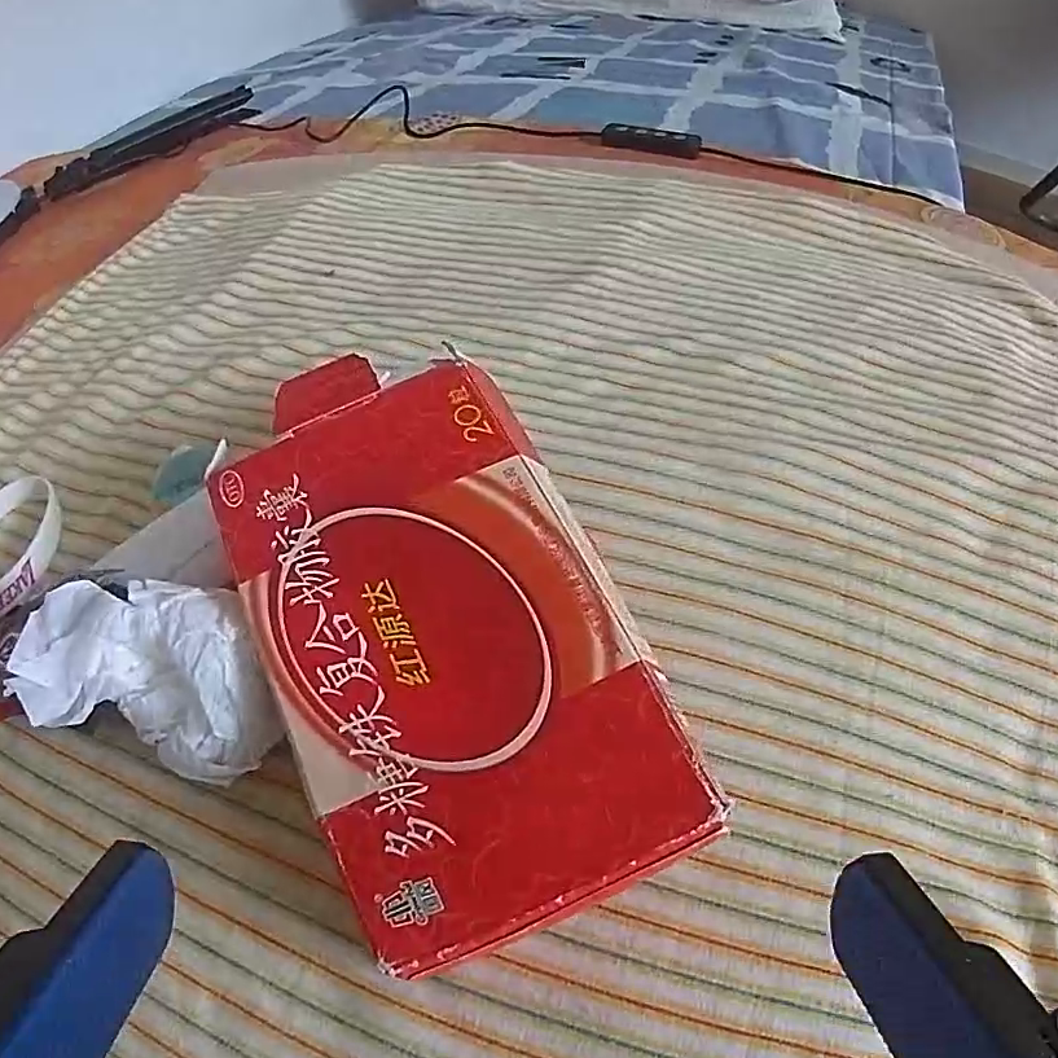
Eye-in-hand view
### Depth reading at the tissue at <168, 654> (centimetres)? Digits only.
17.9

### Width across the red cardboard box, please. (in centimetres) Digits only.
7.7

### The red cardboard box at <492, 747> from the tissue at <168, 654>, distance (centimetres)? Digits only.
8.2

